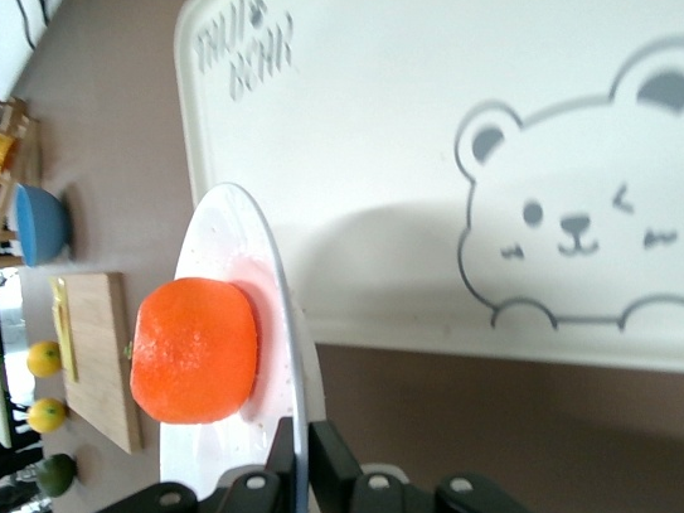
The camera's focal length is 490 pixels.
<question>what is distance of the spot at (x=227, y=371) to the camera
a: 8.7 in b: 16.6 in</question>
<answer>a</answer>
<question>what is distance of the spot at (x=386, y=96) to the camera
a: 10.2 in b: 4.7 in</question>
<answer>a</answer>
<question>what is distance of the spot at (x=456, y=77) to the camera
a: 4.1 in b: 2.7 in c: 6.0 in d: 9.0 in</question>
<answer>d</answer>
<question>what is distance of the spot at (x=185, y=494) to the camera
a: 4.4 in b: 3.1 in</question>
<answer>a</answer>
<question>what is distance of the spot at (x=117, y=251) to the camera
a: 24.5 in b: 47.3 in c: 6.6 in d: 12.7 in</question>
<answer>a</answer>
